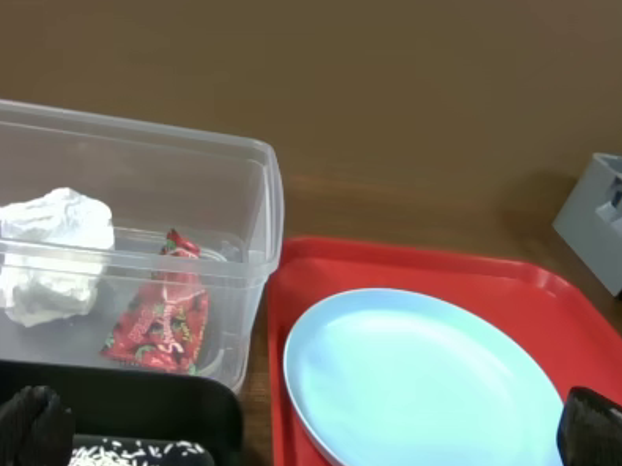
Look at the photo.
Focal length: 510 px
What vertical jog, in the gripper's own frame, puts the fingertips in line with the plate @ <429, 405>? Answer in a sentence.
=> You'd move 7.0 inches down.
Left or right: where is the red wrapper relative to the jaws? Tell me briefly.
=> Left, no doubt.
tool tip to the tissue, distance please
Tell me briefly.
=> Around 11.0 inches to the tissue.
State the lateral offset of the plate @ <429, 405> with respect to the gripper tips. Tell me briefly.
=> For the plate @ <429, 405>: 2.9 inches right.
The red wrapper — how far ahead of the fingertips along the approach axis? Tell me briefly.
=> 7.3 inches ahead.
